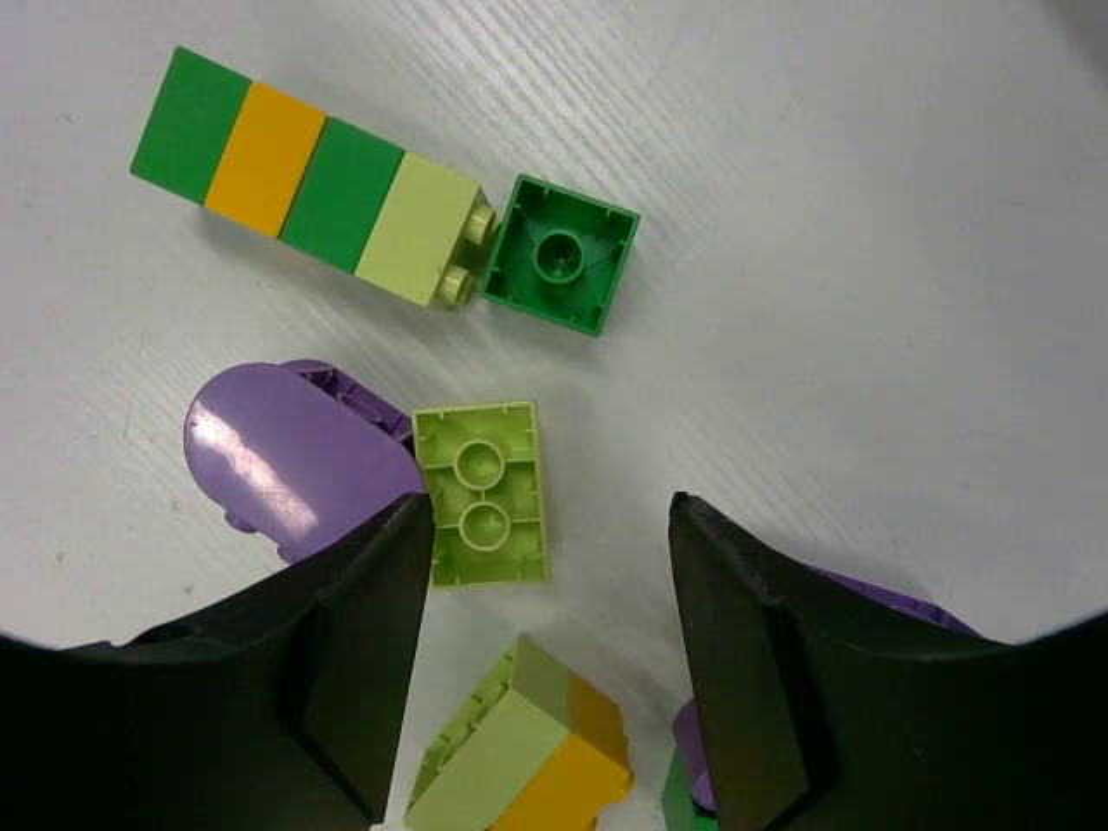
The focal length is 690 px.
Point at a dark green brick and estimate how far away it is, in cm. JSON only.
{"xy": [198, 104], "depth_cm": 15.6}
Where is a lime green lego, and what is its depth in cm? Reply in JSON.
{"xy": [475, 450], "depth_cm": 17.3}
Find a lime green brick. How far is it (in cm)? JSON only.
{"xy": [428, 243], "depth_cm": 15.8}
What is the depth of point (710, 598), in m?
0.108
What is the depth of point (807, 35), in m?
0.181
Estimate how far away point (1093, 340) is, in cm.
18.7
